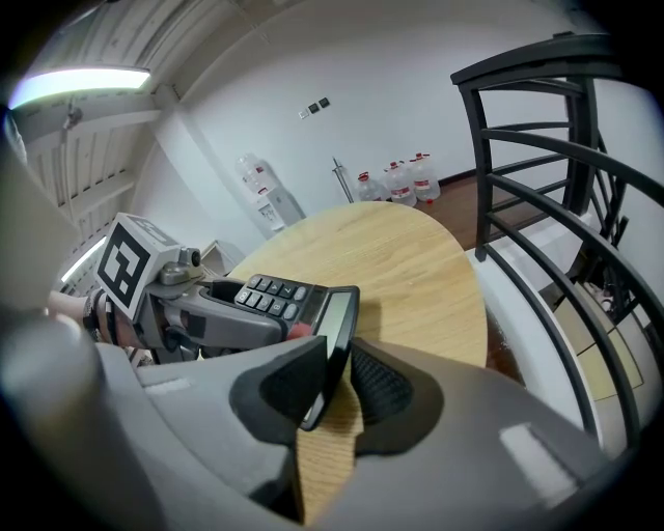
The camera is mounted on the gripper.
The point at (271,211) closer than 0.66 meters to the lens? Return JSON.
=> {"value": false}
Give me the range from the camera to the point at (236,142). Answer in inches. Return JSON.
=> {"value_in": 52.2}
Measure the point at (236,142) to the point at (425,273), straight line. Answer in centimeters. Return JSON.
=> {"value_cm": 221.4}
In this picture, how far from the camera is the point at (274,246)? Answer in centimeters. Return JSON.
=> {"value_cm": 44.3}
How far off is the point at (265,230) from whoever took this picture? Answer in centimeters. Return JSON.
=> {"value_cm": 187.9}
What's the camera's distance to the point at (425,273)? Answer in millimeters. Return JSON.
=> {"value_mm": 161}
